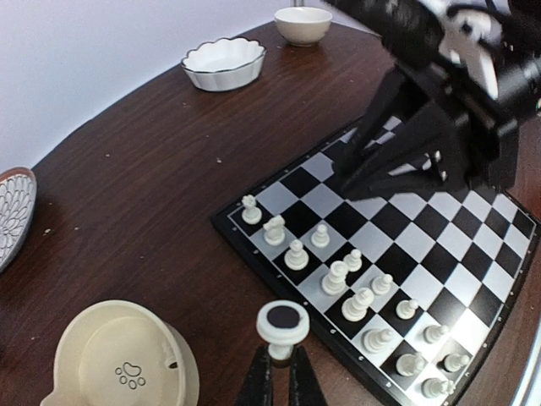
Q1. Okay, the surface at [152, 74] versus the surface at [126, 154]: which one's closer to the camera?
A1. The surface at [126, 154]

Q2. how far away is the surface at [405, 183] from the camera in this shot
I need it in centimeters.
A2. ~17.3cm

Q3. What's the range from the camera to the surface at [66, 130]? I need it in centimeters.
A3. ~40.9cm

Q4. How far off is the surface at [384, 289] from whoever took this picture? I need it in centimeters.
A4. ~21.9cm

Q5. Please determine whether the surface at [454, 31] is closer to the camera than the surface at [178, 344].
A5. Yep

